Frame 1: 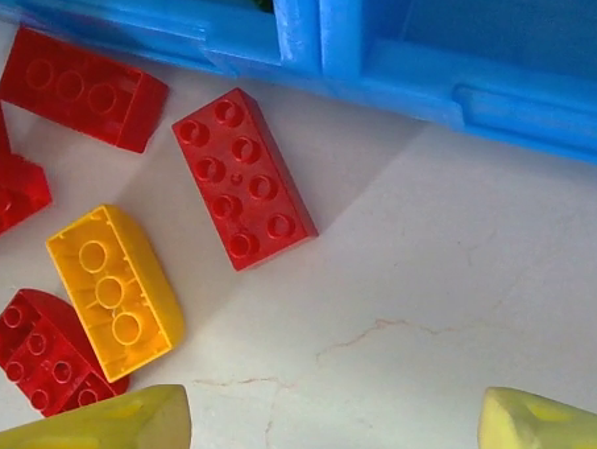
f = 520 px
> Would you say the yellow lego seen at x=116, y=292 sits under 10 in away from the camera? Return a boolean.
true
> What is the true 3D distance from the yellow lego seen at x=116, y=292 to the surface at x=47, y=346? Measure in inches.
1.5 in
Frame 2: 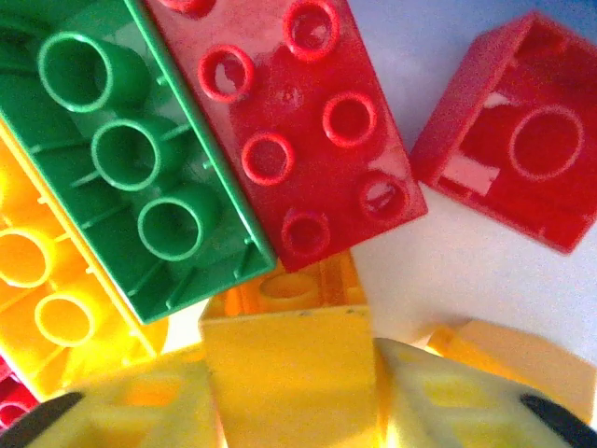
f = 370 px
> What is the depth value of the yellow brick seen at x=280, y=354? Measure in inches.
2.7 in
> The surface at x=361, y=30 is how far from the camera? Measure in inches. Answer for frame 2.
3.1 in
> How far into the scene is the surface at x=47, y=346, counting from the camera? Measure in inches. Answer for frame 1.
8.5 in
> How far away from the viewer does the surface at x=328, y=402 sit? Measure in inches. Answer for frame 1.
8.1 in
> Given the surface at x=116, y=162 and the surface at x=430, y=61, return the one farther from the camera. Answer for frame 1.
the surface at x=116, y=162
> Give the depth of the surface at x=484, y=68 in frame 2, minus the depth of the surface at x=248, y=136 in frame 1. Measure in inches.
-5.2 in
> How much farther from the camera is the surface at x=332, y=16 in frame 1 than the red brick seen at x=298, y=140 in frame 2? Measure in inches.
2.4 in
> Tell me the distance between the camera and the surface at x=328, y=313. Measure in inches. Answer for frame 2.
2.6 in
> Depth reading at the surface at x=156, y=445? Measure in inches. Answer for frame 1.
3.1 in
